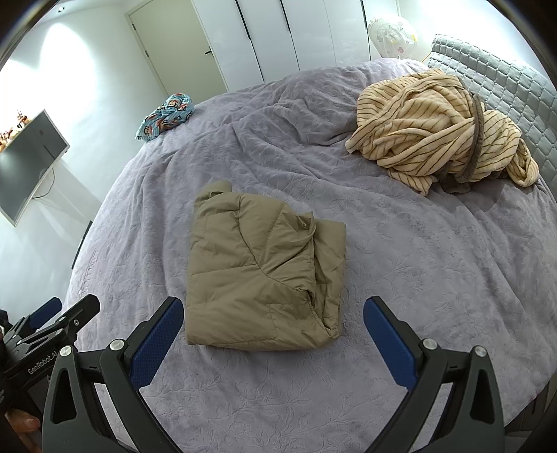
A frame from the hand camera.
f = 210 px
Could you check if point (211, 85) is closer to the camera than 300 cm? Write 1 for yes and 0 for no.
1
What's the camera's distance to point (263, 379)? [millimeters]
about 323 mm
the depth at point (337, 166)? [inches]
about 22.5 in
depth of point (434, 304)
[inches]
about 12.8 in
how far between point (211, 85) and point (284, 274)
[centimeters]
about 209.4 cm
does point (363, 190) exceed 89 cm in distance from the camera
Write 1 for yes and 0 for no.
0
